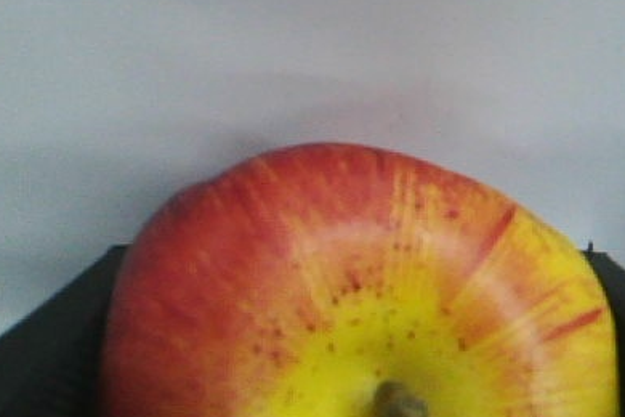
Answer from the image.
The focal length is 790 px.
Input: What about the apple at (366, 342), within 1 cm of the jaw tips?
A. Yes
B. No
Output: B
